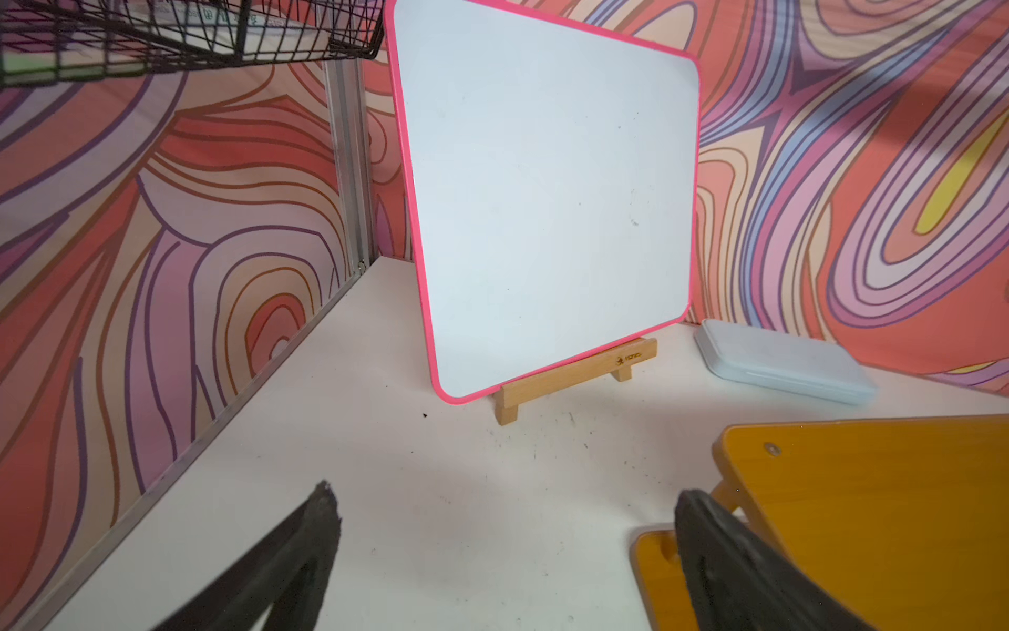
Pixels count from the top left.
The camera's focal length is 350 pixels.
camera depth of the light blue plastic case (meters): 0.441
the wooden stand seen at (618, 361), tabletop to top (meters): 0.060
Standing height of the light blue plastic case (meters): 0.030
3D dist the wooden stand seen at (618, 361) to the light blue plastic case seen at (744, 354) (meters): 0.199
